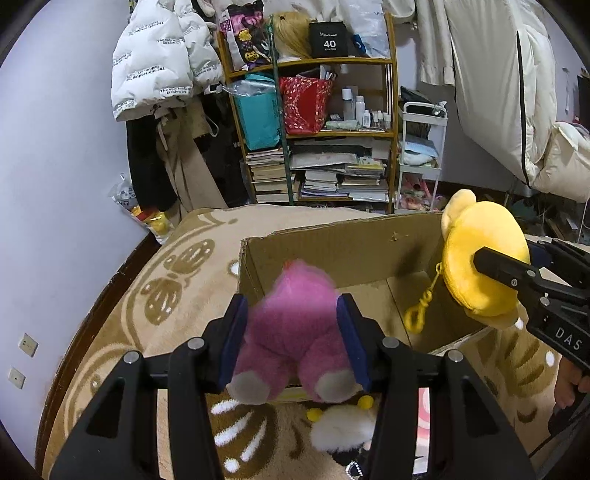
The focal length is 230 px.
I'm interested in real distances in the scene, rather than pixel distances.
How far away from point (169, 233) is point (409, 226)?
108.7cm

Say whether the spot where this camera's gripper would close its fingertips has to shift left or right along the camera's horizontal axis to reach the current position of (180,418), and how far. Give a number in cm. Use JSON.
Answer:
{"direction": "left", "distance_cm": 2.8}

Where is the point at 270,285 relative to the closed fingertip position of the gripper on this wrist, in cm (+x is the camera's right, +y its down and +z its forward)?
(-2.5, 1.9, 14.1)

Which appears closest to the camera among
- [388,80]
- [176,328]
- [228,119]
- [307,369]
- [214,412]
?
[307,369]

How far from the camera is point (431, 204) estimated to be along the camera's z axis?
0.930m

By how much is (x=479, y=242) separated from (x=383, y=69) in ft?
3.466

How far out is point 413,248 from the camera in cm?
25.7

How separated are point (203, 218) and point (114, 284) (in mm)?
825

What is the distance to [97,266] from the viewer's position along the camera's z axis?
798 millimetres

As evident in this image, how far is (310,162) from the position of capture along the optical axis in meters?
0.987

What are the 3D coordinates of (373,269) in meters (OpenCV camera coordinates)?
(0.104, 0.036, 0.275)

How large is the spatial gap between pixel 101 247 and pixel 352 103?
4.384 feet

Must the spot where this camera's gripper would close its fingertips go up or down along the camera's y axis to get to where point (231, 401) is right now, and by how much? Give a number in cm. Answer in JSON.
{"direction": "down", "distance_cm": 14.2}

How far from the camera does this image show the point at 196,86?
67.3 centimetres

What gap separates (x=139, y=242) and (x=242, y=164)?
703mm

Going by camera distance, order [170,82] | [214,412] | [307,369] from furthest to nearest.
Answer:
1. [170,82]
2. [214,412]
3. [307,369]

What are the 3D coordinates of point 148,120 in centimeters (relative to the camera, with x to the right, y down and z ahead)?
(-58.0, -48.8, 68.9)

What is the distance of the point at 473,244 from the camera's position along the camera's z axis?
12.4cm

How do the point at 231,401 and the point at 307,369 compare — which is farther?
the point at 231,401

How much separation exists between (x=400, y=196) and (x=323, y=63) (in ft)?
2.376

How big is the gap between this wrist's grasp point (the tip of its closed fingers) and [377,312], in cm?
17.8

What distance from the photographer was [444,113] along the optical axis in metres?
0.638

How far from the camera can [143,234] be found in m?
1.064

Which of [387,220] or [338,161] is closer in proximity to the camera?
[387,220]

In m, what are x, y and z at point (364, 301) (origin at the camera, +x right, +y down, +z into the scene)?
(0.094, 0.078, 0.276)

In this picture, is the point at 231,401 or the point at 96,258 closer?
the point at 231,401

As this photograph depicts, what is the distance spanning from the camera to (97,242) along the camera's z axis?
788 mm
